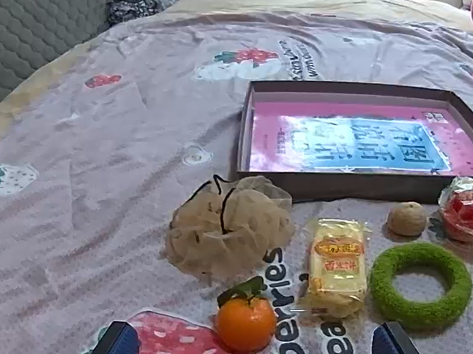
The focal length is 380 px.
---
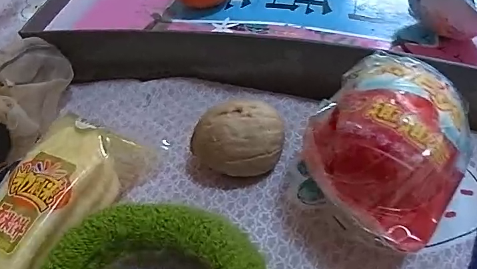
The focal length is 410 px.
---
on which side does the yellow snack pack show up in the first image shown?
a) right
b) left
a
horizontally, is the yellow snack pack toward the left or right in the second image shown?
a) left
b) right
a
